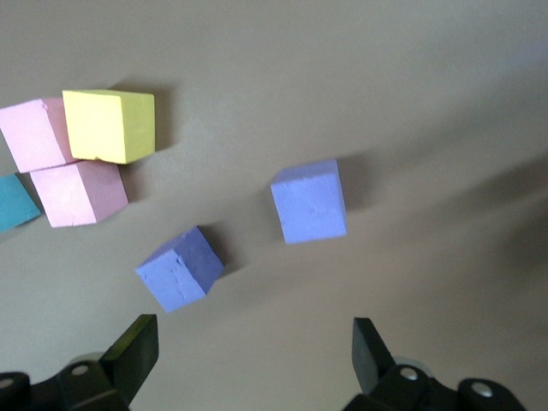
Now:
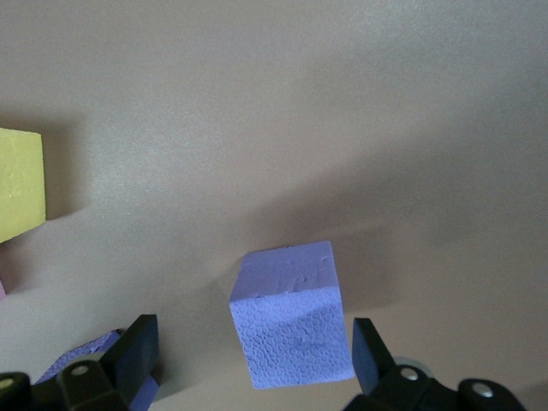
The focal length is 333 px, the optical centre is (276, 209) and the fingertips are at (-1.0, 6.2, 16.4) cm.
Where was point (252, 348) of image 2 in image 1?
[284, 215]
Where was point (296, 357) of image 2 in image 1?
[311, 221]
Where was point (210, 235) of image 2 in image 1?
[258, 158]
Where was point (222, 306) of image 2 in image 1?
[265, 206]
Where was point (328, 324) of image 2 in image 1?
[329, 198]
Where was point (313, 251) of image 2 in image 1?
[324, 163]
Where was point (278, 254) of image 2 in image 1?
[302, 167]
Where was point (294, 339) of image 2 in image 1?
[309, 209]
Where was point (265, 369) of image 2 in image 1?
[292, 229]
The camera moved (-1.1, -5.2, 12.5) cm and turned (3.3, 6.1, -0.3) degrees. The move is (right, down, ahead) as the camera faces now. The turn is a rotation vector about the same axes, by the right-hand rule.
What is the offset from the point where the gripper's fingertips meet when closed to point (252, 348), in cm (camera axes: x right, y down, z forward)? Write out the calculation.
Same point in image 1: (284, 215)
Lens distortion: small
Corrected for the turn = (284, 215) rotated by (-3.3, -6.1, 0.3) degrees = (248, 234)
Disparity in y = 234 - 348 = -114 px
Pixels from centre = 234 - 209 = 25 px
Depth = (focal length × move down - pixels from centre × move ahead) / disparity = (333 × (-5.2) - 25 × 12.5) / (-114) = (-1731.6 - 312.5) / (-114) = -2044.1 / (-114) = 17.9 cm
Right of the camera = (x - centre x) × depth / focal length = (252 - 276) × 17.9 / 333 = -1.3 cm
Down from the camera = (y - centre y) × depth / focal length = (348 - 209) × 17.9 / 333 = 7.5 cm
Offset = (right, down, depth) - fingertips = (-1.3, 7.5, 17.9) - (-1.0, 6.2, 16.4) = (-0.3, 1.3, 1.5) cm
Between the fingers? maybe
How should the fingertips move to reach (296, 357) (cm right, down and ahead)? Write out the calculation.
Same point in image 1: (311, 221)
Lens distortion: small
Corrected for the turn = (311, 221) rotated by (-3.3, -6.1, 0.3) degrees = (275, 240)
Disparity in y = 240 - 357 = -117 px
Pixels from centre = 240 - 209 = 31 px
Depth = (focal length × move down - pixels from centre × move ahead) / disparity = (333 × (-5.2) - 31 × 12.5) / (-117) = (-1731.6 - 387.5) / (-117) = -2119.1 / (-117) = 18.1 cm
Right of the camera = (x - centre x) × depth / focal length = (296 - 276) × 18.1 / 333 = 1.1 cm
Down from the camera = (y - centre y) × depth / focal length = (357 - 209) × 18.1 / 333 = 8.0 cm
Offset = (right, down, depth) - fingertips = (1.1, 8.0, 18.1) - (-1.0, 6.2, 16.4) = (2.1, 1.8, 1.7) cm
Between the fingers? no
